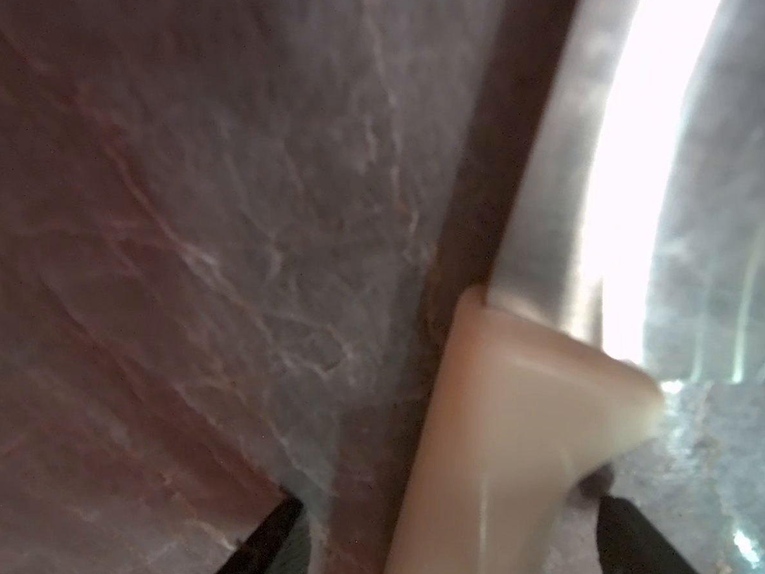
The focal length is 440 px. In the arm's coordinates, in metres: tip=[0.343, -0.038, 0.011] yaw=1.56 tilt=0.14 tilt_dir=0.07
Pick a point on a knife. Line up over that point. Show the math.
Knife: at (685, 223)
Where the gripper would land: (450, 507)
Error right in the image ≈ 0.034 m
Error up in the image ≈ 0.067 m
Image right, in the arm's axes = (cos(yaw), sin(yaw)) = (cos(1.56), sin(1.56)) = (0.011, 1.000)
Image up, in the arm's axes = (-sin(yaw), cos(yaw)) = (-1.000, 0.011)
Move = error right × image right + error up × image up = 0.034 × (0.011, 1.000) + 0.067 × (-1.000, 0.011) = (-0.067, 0.035) m
Goal = tip + move = (0.343, -0.038) + (-0.067, 0.035) = (0.276, -0.003) m
Distance to move = √((-0.067)² + 0.035²) = 0.076 m
Already lined up (within 0.02 m)? 0.076 ≥ 0.02, so no
